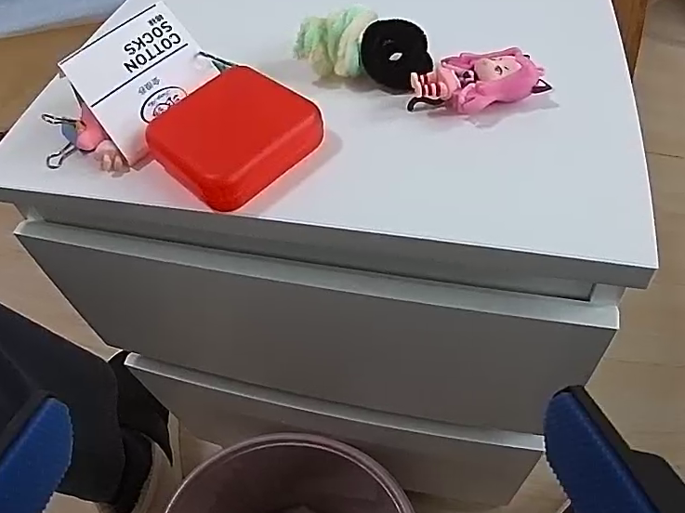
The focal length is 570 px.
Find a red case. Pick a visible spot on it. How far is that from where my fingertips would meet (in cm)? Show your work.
Where the fingertips would meet: at (308, 393), depth ≈ 12.9 cm
Red case: at (228, 138), depth ≈ 23.6 cm
Forward = object depth - fingertip depth = 23.6 - 12.9 = 10.7 cm
Right of the fingertips ≈ -3.3 cm
Down from the fingertips ≈ -7.7 cm
Straight-line distance = sqrt(forward^2 + right^2 + down^2) = sqrt(10.7^2 + (-3.3)^2 + (-7.7)^2) = 13.6 cm
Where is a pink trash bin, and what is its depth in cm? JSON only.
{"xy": [248, 483], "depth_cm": 49.2}
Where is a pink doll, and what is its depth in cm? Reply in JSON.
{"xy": [470, 80], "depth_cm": 24.3}
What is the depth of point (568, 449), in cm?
9.6
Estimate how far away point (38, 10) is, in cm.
70.2
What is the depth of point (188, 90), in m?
0.274
